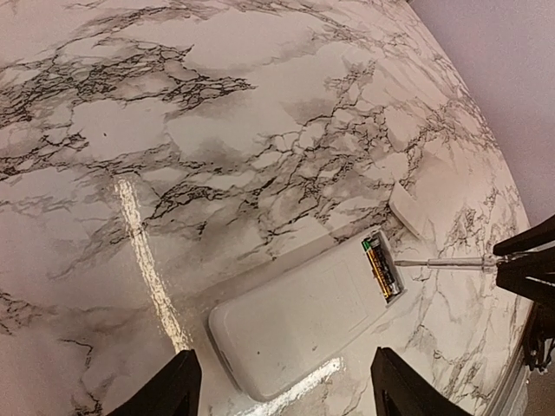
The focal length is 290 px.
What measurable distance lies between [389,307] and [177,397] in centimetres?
16.6

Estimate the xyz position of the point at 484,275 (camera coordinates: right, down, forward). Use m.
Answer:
(0.239, 0.073, 0.287)

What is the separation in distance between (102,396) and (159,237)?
0.084 meters

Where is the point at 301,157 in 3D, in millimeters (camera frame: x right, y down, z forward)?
(13, -39, 199)

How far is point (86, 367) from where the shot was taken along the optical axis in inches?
3.93

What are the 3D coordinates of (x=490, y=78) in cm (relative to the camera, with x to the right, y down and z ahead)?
(46.3, -30.3, 49.3)

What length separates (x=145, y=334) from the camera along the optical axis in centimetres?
11.9

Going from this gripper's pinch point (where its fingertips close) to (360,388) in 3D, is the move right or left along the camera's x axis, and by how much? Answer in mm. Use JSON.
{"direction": "right", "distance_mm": 49}

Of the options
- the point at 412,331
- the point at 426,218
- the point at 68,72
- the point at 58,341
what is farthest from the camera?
the point at 426,218

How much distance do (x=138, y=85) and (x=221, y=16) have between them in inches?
4.46

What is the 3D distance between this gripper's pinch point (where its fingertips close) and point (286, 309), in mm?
46

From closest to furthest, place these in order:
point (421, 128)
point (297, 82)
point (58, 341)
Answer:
point (58, 341), point (297, 82), point (421, 128)

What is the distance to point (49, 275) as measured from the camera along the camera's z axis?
0.104m

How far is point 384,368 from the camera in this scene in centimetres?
8.0

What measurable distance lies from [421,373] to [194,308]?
0.183 m

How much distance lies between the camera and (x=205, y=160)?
0.535ft

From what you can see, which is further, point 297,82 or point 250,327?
point 297,82

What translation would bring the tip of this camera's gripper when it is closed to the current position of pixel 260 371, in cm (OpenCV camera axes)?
(-1.1, 2.0, 2.9)

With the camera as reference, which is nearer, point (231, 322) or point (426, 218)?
point (231, 322)

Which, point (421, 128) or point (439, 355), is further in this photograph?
point (421, 128)

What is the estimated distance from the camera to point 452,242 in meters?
0.266

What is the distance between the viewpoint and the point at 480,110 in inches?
20.93

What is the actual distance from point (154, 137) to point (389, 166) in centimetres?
19.3

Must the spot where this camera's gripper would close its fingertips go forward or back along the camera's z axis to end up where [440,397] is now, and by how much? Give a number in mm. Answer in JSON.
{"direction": "back", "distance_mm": 35}

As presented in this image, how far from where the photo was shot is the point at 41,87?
4.82 inches

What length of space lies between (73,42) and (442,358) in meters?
0.379

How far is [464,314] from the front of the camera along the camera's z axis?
9.62 inches
